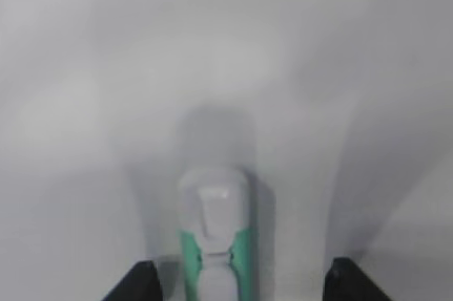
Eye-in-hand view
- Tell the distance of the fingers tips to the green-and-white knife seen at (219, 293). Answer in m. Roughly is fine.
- approximately 0.01 m
